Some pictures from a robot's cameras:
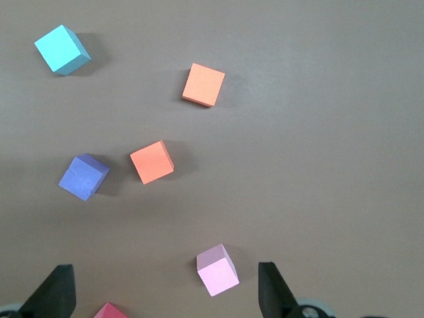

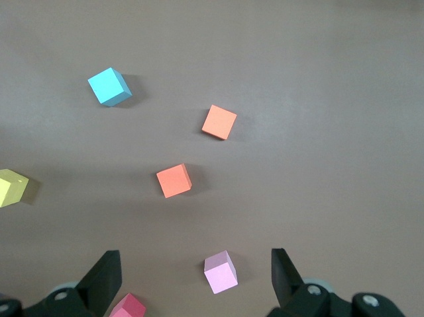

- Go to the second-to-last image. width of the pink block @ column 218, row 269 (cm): 6.7
